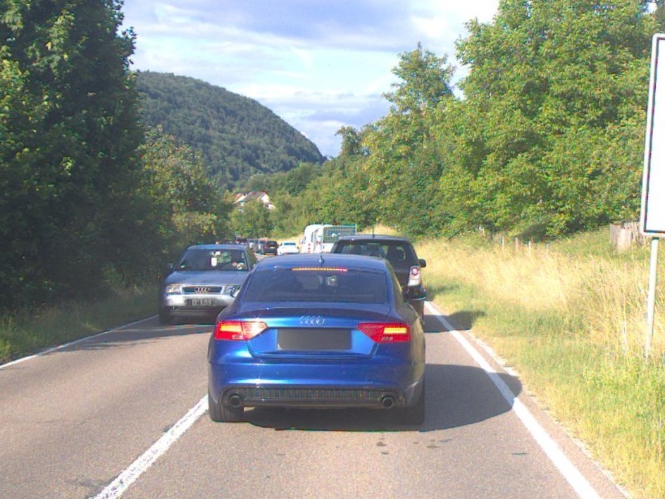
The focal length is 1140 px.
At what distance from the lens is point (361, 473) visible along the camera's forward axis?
7.89 meters

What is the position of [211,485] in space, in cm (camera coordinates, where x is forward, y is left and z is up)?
(719, 75, -140)

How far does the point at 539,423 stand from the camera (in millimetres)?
9689

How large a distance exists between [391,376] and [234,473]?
1.36 m

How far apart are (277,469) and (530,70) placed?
4264cm

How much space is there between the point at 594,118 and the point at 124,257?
83.6 ft

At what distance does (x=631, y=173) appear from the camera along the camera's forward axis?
39.0m

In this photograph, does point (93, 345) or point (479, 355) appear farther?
point (93, 345)

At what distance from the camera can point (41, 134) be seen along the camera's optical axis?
19.2 metres

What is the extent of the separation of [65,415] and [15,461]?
189 cm

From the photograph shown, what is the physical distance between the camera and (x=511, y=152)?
4798cm

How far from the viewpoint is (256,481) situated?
292 inches

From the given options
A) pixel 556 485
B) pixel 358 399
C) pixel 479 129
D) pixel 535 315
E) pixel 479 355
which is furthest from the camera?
pixel 479 129

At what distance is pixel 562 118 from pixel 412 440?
4158 cm

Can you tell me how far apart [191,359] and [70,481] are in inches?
291

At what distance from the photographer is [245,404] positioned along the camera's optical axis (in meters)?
8.91

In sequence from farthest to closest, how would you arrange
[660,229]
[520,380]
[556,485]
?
[520,380]
[660,229]
[556,485]

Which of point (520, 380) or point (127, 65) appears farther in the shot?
point (127, 65)

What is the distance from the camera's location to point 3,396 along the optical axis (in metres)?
11.4

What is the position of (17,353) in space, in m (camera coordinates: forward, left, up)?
(15.18, 4.09, -1.29)

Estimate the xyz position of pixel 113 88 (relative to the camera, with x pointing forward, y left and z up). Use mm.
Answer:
(22216, 4200, 2957)

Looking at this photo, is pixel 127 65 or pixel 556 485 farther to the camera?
pixel 127 65

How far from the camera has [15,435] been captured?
887 centimetres
